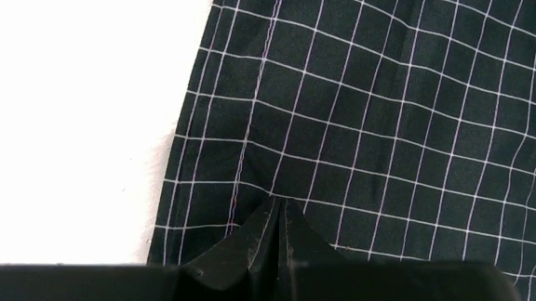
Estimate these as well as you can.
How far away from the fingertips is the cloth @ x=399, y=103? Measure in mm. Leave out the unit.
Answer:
66
